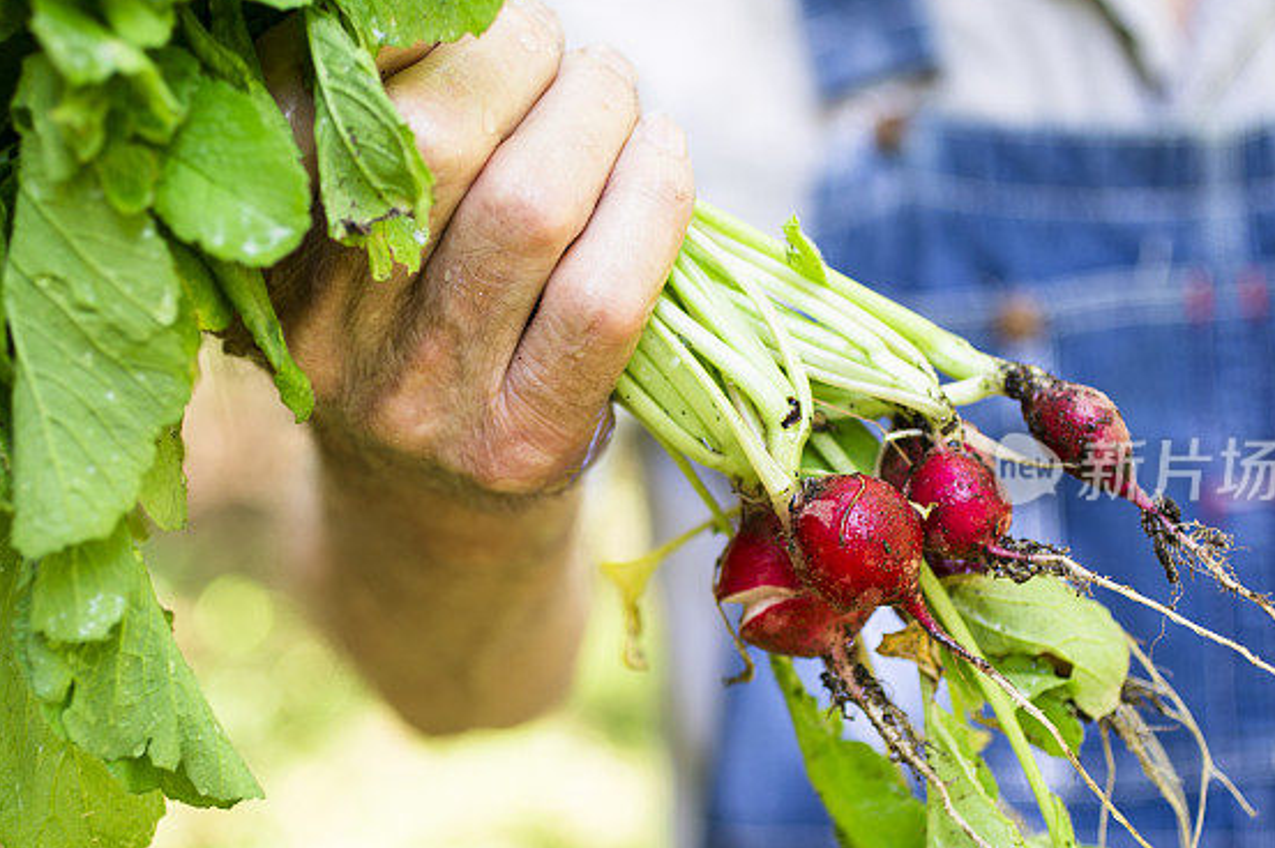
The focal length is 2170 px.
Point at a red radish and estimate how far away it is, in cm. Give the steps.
Pixel: (778, 595)
Edge pixels: (732, 538), (826, 655)
Size in the image = sqrt((826 - 732)**2 + (655 - 538)**2) = 150 px
Physical size ~ 3.0 cm
Distance from the camera = focal length * physical size / size in the image = 2170 * 3.0 / 150 = 43.4 cm
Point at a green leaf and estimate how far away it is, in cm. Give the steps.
Pixel: (88, 358)
Edge pixels: (84, 538), (93, 183)
Size in the image = sqrt((93 - 84)**2 + (538 - 183)**2) = 355 px
Physical size ~ 5.8 cm
Distance from the camera = focal length * physical size / size in the image = 2170 * 5.8 / 355 = 35.5 cm
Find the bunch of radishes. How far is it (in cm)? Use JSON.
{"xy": [893, 480], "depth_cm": 43.4}
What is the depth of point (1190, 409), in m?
0.604
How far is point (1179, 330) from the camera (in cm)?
60.3
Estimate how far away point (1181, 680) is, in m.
0.596
